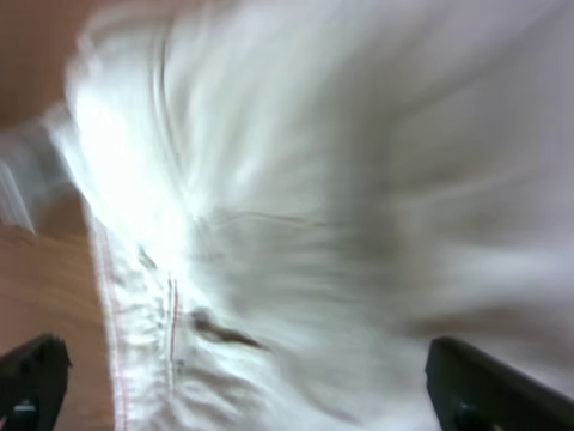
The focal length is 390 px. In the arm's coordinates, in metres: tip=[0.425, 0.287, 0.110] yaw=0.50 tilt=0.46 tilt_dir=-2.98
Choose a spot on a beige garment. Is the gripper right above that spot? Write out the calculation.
Beige garment: pixel (349, 159)
Where the gripper would land: (349, 219)
Offset right in the picture: about -0.002 m
Offset up in the picture: about 0.032 m
Picture right, in the arm's axes = (cos(yaw), sin(yaw)) = (cos(0.50), sin(0.50)) = (0.878, 0.479)
Picture up, in the arm's axes = (-sin(yaw), cos(yaw)) = (-0.479, 0.878)
Move = offset right * picture right + offset up * picture up = -0.002 * (0.878, 0.479) + 0.032 * (-0.479, 0.878) = (-0.017, 0.027) m
New position = tip + move = (0.425, 0.287) + (-0.017, 0.027) = (0.408, 0.314) m
Length of the move = sqrt((-0.017)^2 + 0.027^2) = 0.032 m
Lined up (within 0.02 m)? 0.032 >= 0.02, so no
